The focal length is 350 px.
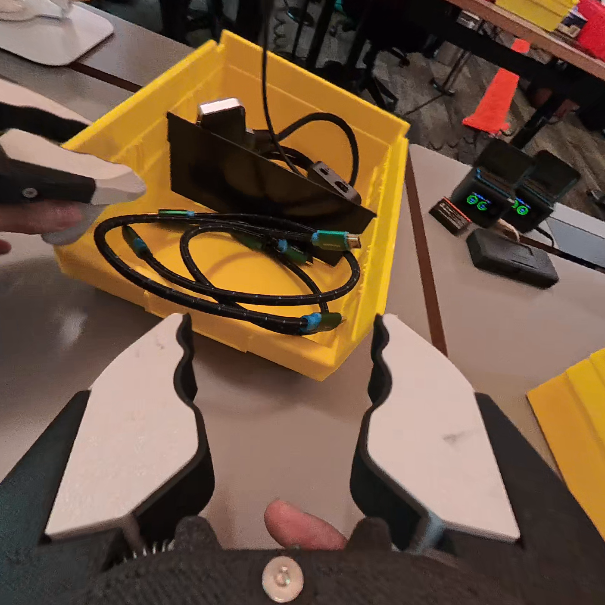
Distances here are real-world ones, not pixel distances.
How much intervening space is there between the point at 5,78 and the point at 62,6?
387mm

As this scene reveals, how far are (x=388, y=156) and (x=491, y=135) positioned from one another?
126.57 inches

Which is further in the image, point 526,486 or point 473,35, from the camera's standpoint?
point 473,35

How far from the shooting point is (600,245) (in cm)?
67.5

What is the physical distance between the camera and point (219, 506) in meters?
0.21

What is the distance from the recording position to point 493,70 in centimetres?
423.6

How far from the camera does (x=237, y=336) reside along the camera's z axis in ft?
0.78

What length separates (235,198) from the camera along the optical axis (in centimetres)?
33.9

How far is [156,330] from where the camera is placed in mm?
110

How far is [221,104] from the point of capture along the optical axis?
300 mm

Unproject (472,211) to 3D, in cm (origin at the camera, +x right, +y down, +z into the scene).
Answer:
(24.9, -12.9, 55.3)

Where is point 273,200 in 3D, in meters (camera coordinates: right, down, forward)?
(-0.030, -0.091, 0.333)

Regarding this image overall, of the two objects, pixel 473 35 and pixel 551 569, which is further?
pixel 473 35

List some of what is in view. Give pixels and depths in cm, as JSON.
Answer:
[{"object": "black divider", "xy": [254, 178], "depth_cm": 31.9}, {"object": "black box", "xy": [511, 263], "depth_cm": 48.9}, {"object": "silver adapter", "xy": [220, 109], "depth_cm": 29.8}, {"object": "white stand", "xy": [1, 25], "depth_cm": 41.9}, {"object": "dark switch box", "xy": [335, 185], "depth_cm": 33.2}, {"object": "yellow bin", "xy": [321, 357], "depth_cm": 23.9}]

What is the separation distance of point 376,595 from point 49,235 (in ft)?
0.79

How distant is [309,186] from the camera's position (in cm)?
31.6

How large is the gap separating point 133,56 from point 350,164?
0.33 m

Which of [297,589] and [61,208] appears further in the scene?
[61,208]
